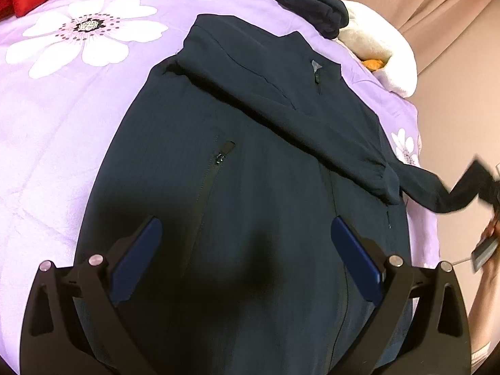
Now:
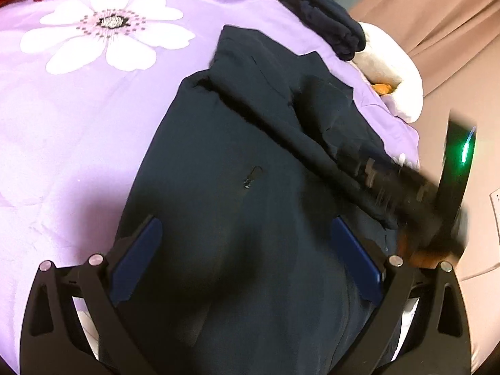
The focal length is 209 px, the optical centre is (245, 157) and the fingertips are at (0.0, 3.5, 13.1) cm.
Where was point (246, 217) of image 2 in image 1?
[218, 192]
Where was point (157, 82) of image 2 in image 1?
[128, 73]
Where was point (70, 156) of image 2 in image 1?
[49, 146]
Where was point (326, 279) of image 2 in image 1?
[318, 260]
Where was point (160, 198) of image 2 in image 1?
[129, 177]
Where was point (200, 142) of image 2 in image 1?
[167, 123]
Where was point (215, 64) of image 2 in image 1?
[183, 50]
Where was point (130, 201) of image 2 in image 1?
[98, 182]
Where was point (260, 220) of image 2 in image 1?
[235, 196]
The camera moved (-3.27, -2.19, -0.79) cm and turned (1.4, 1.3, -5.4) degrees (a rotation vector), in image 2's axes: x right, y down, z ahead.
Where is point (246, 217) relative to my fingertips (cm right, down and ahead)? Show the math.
In image 1: (218, 192)
Lens distortion: small
Without the rotation = (218, 192) rotated by (-1.4, -1.3, 5.4) degrees = (210, 194)
Parallax in x = 210 − 246 = -36 px
Pixels from centre = 210 − 245 = -35 px
Depth = (focal length × move right − pixels from centre × move ahead) ÷ parallax = (209 × (-3.27) − (-35) × (-0.79)) ÷ (-36) = (-683.43 − 27.65) ÷ (-36) = -711.08 ÷ (-36) = 19.8 cm
Right of the camera ≈ 0.1 cm
Down from the camera ≈ 5.9 cm
From the fingertips = (right, down, depth) − fingertips = (0.1, 5.9, 19.8) − (0.0, 3.5, 13.1) = (0.1, 2.4, 6.7) cm
Between the fingers? no
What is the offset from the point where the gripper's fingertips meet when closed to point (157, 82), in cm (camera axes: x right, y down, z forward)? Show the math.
In image 1: (128, 73)
Lens distortion: too large to triangulate
Depth by eye ≈ 21.5 cm
Right of the camera ≈ -10.1 cm
Down from the camera ≈ -8.6 cm
From the fingertips = (right, down, depth) − fingertips = (-10.1, -8.6, 21.5) − (0.0, 3.5, 13.1) = (-10.1, -12.1, 8.4) cm
Between the fingers? no
